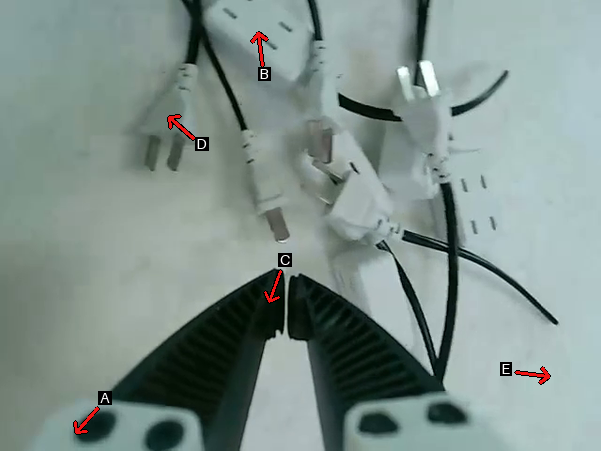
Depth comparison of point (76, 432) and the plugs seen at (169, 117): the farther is the plugs seen at (169, 117).
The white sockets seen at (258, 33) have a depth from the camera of 187 mm.
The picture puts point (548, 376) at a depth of 250 mm.
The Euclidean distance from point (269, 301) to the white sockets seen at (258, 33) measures 125 mm.
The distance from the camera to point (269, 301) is 122 mm.
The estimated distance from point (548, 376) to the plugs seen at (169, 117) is 252 mm.
